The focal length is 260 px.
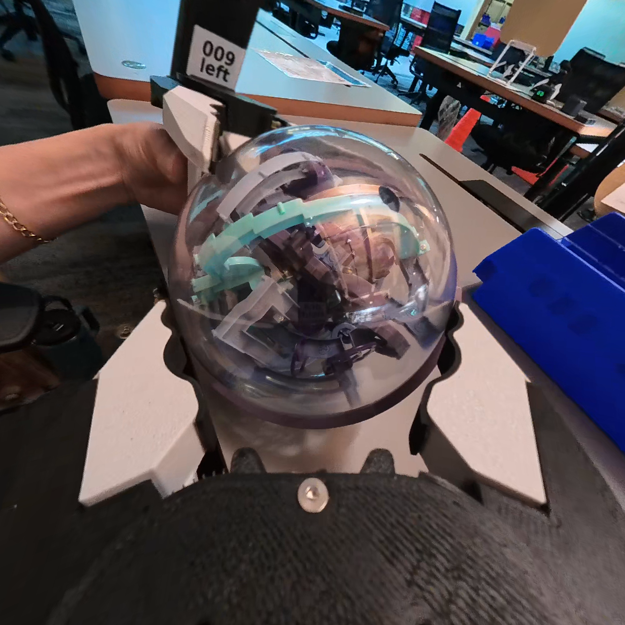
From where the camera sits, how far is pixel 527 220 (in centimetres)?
52.2

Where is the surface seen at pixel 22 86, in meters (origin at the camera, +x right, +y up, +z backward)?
(-1.951, 1.522, -1.763)

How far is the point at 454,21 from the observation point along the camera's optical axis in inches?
124.37

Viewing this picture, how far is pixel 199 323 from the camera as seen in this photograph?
4.46 inches

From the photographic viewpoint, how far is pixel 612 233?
1.112 ft

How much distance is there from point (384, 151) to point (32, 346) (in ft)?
2.828

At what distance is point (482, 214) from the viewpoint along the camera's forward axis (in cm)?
48.7

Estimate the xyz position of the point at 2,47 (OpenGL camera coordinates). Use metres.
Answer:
(-2.292, 1.962, -1.939)

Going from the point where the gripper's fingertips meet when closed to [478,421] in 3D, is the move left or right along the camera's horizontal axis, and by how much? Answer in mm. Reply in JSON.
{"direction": "right", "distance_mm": 43}

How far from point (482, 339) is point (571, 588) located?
66 mm

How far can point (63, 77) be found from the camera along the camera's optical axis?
2.623 ft

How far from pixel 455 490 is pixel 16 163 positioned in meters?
0.317

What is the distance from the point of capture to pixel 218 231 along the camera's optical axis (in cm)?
11.0

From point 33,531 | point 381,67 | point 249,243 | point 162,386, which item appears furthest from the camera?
point 381,67

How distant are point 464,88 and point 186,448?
2471mm

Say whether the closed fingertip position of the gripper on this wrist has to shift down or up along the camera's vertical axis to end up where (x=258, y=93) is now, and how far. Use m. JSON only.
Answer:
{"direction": "up", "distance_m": 0.412}

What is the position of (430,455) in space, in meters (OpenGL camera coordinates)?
(0.031, -0.038, -0.069)

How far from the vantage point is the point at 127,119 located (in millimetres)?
382

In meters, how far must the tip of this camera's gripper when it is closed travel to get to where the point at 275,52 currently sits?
0.981

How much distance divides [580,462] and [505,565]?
0.035 meters

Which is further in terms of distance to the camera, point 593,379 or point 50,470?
point 593,379

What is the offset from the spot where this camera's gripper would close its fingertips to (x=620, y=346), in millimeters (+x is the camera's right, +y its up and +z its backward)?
(257, -43, -66)

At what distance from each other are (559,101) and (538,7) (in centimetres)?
61.9

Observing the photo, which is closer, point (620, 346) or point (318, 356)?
point (318, 356)

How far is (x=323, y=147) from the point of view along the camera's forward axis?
0.370 feet

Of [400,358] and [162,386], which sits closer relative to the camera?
[162,386]

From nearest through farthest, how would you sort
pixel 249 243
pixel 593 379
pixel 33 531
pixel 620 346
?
pixel 33 531
pixel 249 243
pixel 620 346
pixel 593 379
